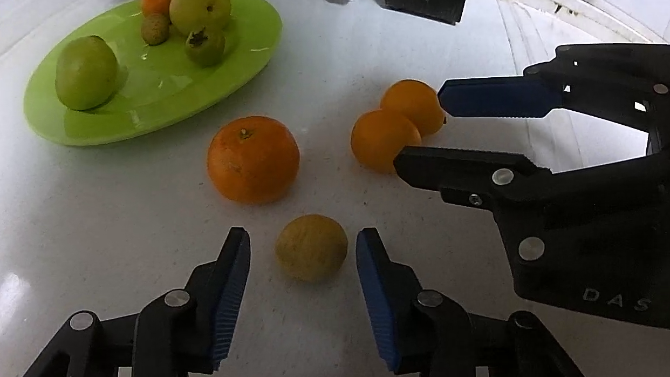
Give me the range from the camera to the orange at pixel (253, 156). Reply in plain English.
13.7 centimeters from the camera.
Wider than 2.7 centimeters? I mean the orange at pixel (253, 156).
Yes
